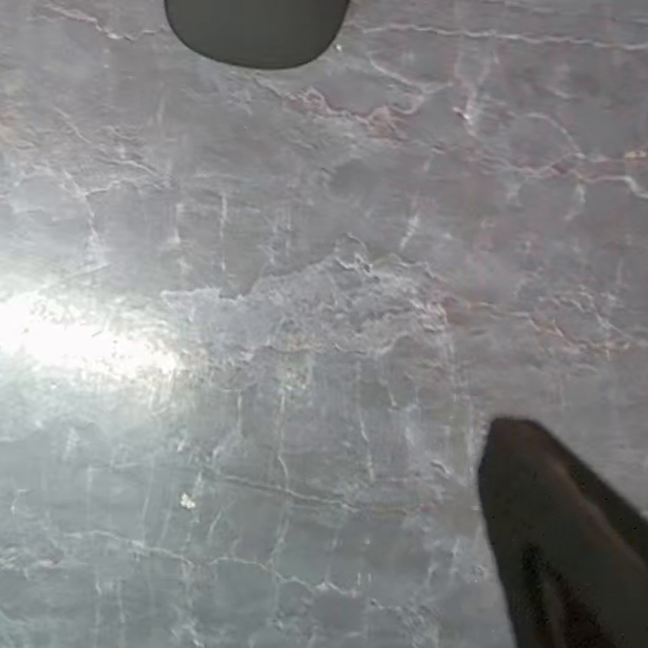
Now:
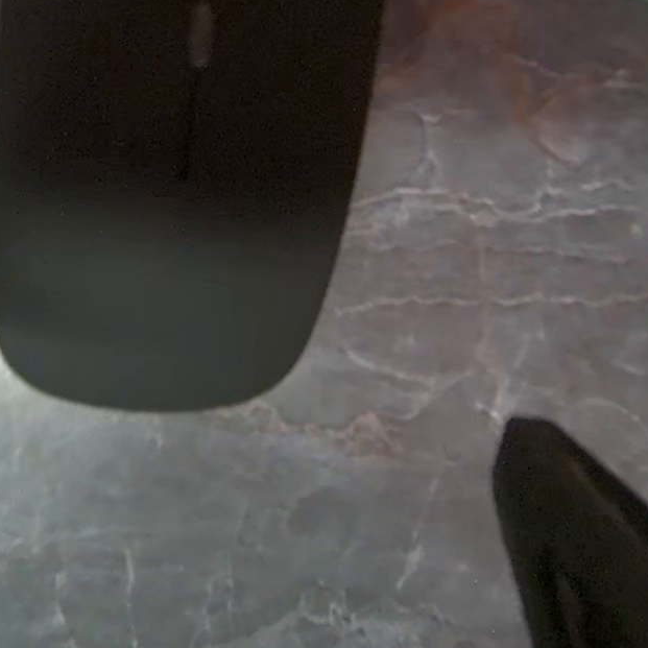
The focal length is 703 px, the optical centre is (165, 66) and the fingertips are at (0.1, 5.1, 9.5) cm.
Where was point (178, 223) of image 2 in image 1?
out of view
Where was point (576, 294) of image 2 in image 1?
[518, 33]
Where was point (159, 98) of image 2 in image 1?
out of view
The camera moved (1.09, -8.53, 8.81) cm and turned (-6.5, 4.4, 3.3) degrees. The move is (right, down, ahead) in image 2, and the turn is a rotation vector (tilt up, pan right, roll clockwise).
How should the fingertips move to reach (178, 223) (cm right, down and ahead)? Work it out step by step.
Same point in image 1: out of view, so can't triangulate
Depth ~ 10.8 cm
Right of the camera = (x - centre x) * depth / focal length = (178 - 165) * 10.8 / 703 = 0.2 cm
Down from the camera = (y - centre y) * depth / focal length = (223 - 66) * 10.8 / 703 = 2.4 cm
Offset = (right, down, depth) - fingertips = (0.2, 2.4, 10.8) - (0.1, 5.1, 9.5) = (0.1, -2.7, 1.3) cm
Would closing now pinch that exact spot? no
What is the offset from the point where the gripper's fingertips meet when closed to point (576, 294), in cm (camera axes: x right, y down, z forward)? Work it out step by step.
Same point in image 1: (518, 33)
Lens distortion: small
Without the rotation = (518, 33) rotated by (6.5, -4.4, -3.3) degrees = (452, -64)
Disparity in y = -64 - 294 = -358 px
Pixels from centre = -64 - 66 = -130 px
Depth = (focal length * move down - pixels from centre * move ahead) / disparity = (703 * (-8.53) - (-130) * 8.81) / (-358) = (-5996.59 - (-1145.3)) / (-358) = -4851.29 / (-358) = 13.6 cm
Right of the camera ~ 8.0 cm
Down from the camera ~ 4.1 cm
Offset = (right, down, depth) - fingertips = (8.0, 4.1, 13.6) - (0.1, 5.1, 9.5) = (7.9, -1.0, 4.1) cm
Would closing now pinch that exact spot? no
